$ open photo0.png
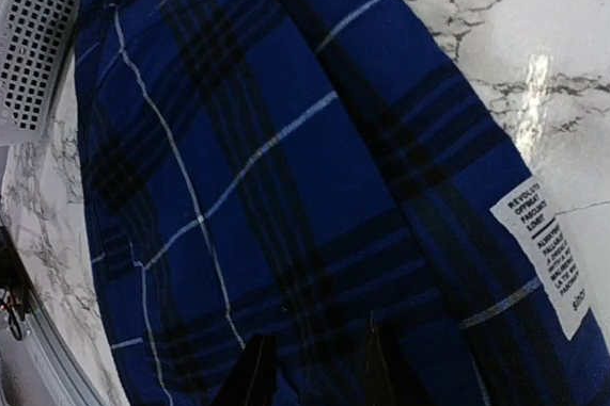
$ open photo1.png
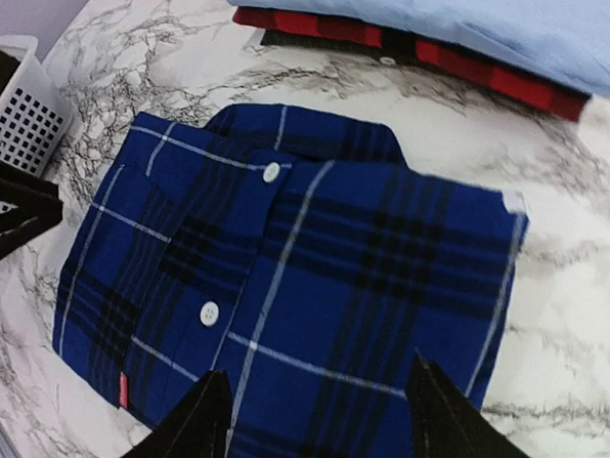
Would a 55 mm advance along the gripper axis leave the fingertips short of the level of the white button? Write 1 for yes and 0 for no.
1
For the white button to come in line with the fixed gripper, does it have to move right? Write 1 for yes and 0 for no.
1
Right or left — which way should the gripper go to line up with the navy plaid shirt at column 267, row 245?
left
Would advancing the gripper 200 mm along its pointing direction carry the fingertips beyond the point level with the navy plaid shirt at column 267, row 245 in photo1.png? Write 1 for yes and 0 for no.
1
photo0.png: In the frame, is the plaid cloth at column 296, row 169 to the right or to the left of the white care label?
left
